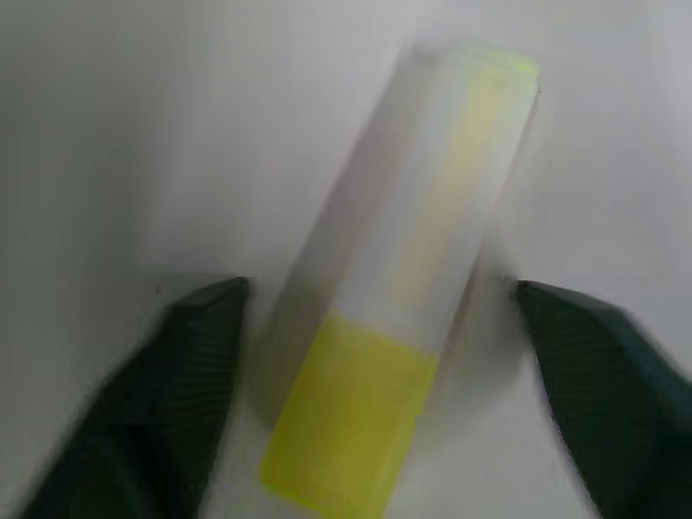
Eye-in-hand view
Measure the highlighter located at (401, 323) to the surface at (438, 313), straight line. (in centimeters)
1.1 centimeters.
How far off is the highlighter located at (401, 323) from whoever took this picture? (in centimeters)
8.4 centimeters.
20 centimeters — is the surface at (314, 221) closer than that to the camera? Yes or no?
Yes.
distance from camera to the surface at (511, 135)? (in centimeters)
10.6 centimeters.
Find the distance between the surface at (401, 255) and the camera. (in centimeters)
9.2 centimeters.
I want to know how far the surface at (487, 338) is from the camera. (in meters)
0.099 meters.
